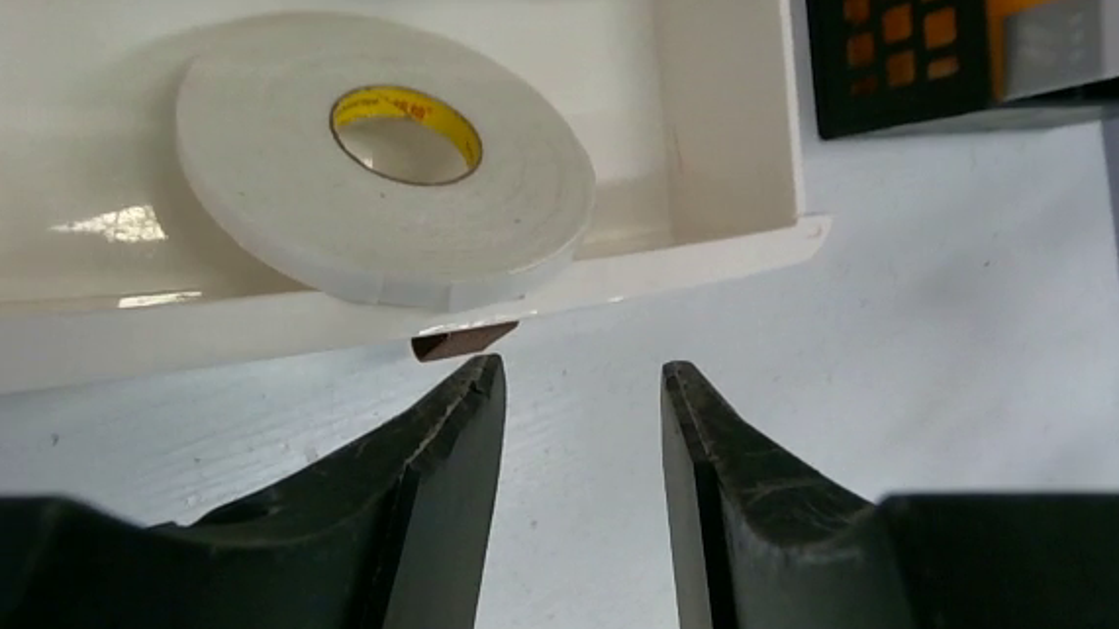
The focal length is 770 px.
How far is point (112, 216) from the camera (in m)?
0.214
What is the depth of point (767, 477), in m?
0.086
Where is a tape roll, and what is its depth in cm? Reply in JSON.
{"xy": [267, 96], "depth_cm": 21.1}
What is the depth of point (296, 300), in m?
0.172
